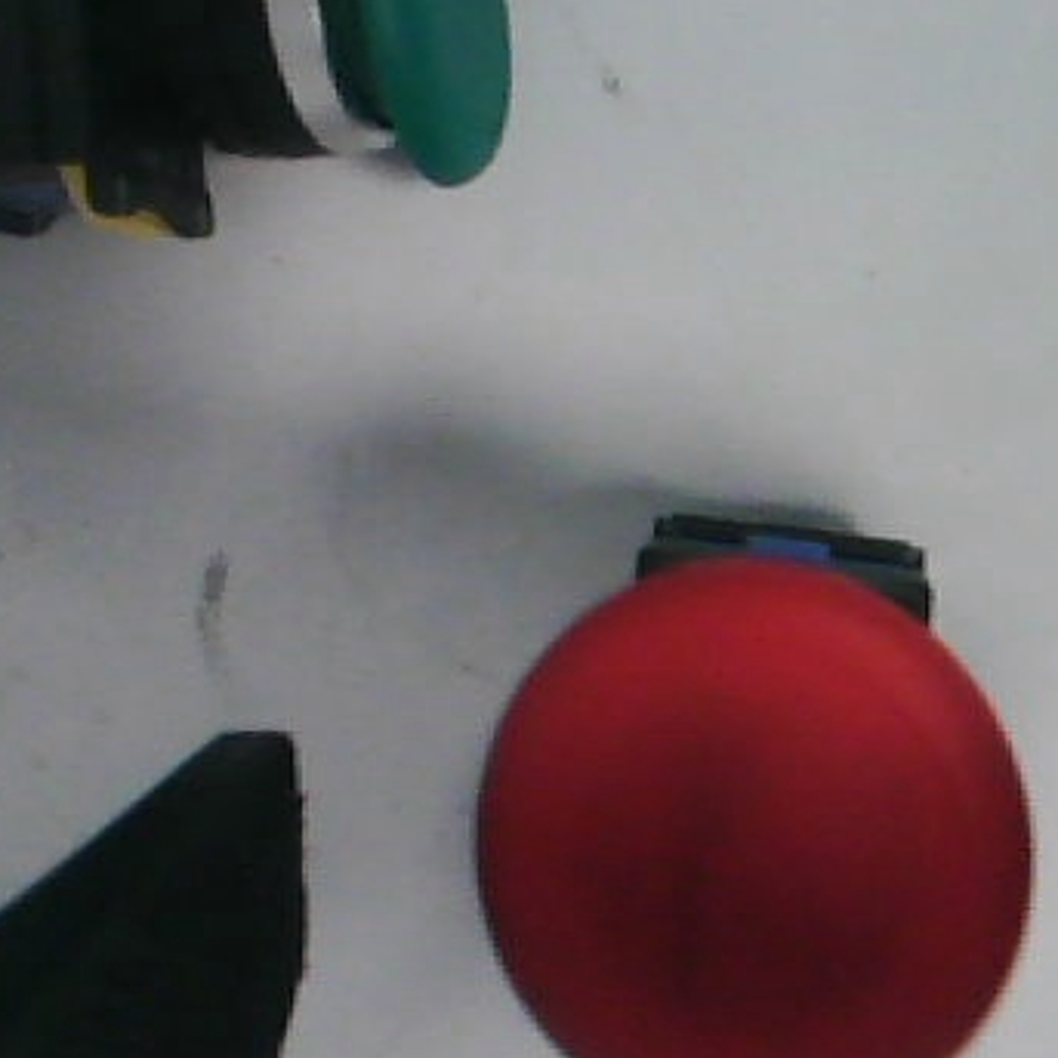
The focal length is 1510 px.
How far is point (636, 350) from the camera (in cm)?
18.6
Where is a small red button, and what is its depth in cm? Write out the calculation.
Location: (757, 862)
Edges: (479, 846), (1028, 846)
Span in the image = 1028 - 479 = 549 px
True span ~ 4.1 cm
Depth = focal length * true span / span in the image = 1510 * 4.1 / 549 = 11.3 cm
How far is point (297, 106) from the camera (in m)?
0.162
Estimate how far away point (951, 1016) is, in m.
0.109
